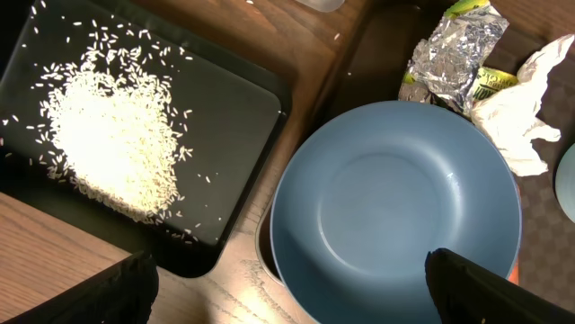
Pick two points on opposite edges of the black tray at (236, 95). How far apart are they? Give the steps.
True size ~ 20.7 cm
Opposite edges: (70, 223), (165, 21)
Size in the image = sqrt((165 - 70)**2 + (223 - 21)**2) = 223 px
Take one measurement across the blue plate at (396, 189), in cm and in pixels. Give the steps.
True size ~ 19.8 cm
Opposite edges: (272, 211), (520, 213)
Size in the image = sqrt((520 - 272)**2 + (213 - 211)**2) = 248 px
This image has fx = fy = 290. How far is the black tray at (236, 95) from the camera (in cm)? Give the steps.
Depth = focal length * true size / size in the image = 290 * 20.7 / 223 = 26.9 cm
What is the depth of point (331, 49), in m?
0.273
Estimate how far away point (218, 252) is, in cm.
28.0
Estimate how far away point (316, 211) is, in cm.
27.6
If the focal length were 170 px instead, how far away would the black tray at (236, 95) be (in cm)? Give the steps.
Depth = focal length * true size / size in the image = 170 * 20.7 / 223 = 15.8 cm
